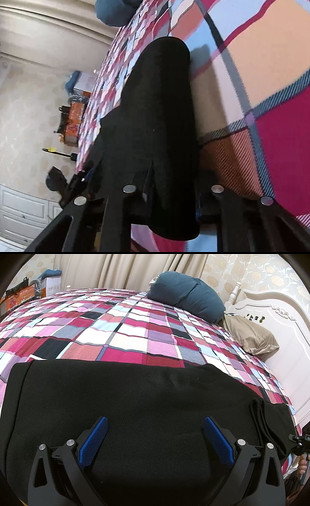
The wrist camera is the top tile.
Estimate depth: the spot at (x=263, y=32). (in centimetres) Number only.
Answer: 6.9
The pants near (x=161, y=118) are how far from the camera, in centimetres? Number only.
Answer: 10.6
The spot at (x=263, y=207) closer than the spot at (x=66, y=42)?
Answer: yes
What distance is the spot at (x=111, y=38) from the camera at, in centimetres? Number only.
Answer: 164.8
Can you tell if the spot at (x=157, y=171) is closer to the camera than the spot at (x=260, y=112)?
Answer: no
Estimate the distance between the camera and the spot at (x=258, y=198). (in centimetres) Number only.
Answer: 6.2
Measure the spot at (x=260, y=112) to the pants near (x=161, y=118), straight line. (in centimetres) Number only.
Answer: 6.1
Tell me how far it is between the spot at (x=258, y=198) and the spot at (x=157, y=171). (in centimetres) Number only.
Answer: 6.0
